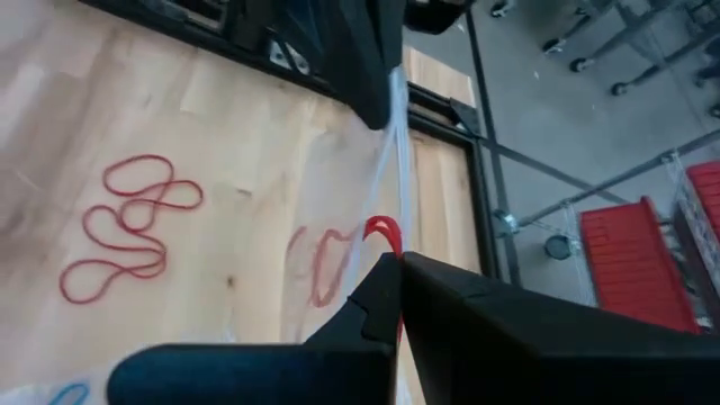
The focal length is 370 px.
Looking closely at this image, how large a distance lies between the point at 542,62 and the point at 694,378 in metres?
3.21

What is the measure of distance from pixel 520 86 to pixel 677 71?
2.56 m

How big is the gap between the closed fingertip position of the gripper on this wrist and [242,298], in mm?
268

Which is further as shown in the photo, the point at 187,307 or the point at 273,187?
the point at 273,187

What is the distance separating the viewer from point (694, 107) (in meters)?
3.59

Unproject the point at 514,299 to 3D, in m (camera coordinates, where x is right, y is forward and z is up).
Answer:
(0.027, 0.065, -0.017)

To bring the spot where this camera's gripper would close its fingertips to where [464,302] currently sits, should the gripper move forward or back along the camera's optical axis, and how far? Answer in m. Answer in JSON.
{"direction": "back", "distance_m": 0.045}

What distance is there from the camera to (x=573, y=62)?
298.1 cm

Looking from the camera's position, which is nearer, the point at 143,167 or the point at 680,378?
the point at 680,378

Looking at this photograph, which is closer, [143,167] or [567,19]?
[143,167]

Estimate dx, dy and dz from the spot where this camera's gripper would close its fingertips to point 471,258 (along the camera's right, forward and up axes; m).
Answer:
(0.141, 0.393, -0.055)

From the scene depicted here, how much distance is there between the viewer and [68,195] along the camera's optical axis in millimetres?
305

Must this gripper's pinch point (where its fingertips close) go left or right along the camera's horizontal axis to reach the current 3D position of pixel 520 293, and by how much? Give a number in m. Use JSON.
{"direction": "right", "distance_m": 0.019}

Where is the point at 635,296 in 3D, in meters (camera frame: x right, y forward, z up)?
(0.829, 1.098, -0.278)

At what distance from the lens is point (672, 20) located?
3116mm

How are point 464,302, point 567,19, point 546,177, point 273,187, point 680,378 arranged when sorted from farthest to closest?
point 567,19, point 546,177, point 273,187, point 464,302, point 680,378

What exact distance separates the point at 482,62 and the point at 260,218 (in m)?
2.28

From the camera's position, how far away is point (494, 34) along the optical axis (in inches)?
99.91

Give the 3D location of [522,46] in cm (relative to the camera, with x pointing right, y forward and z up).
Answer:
(118.5, 267.9, 116.7)

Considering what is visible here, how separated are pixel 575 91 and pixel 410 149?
2.87m

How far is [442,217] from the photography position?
19.98 inches

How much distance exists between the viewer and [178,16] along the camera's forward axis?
41.0 cm

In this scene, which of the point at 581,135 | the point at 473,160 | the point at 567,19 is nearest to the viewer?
the point at 473,160

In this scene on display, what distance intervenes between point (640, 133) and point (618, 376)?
387.1 cm

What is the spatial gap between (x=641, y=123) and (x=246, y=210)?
151.96 inches

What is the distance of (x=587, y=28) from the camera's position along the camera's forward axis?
9.852 ft

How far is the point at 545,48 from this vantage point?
9.342 ft
